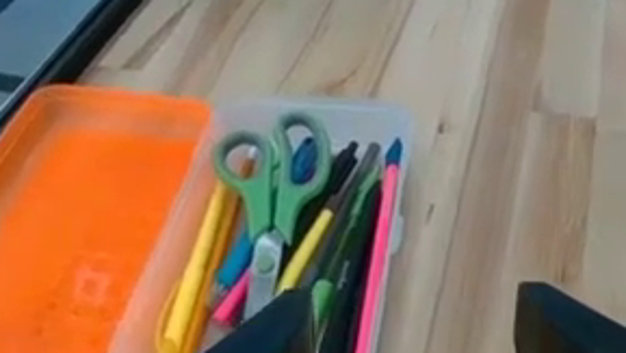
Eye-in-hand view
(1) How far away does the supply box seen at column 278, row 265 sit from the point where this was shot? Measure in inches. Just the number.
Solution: 15.6
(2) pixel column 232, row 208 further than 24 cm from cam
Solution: yes
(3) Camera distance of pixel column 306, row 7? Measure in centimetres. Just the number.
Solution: 61.7
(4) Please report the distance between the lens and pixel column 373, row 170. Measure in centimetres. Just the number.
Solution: 44.6
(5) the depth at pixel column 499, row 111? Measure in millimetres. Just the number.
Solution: 492
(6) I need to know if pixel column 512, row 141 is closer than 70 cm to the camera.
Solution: yes
